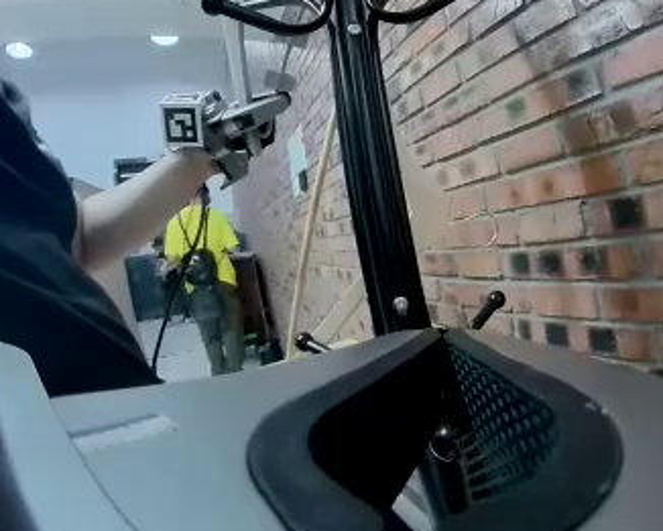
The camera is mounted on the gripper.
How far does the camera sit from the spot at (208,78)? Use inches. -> The depth is 146.9in.
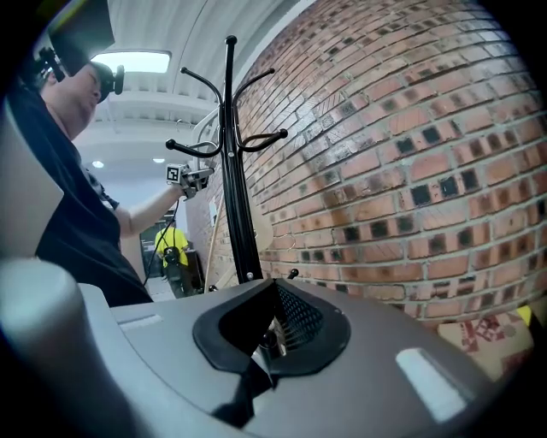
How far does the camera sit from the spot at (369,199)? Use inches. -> The depth is 11.8in.
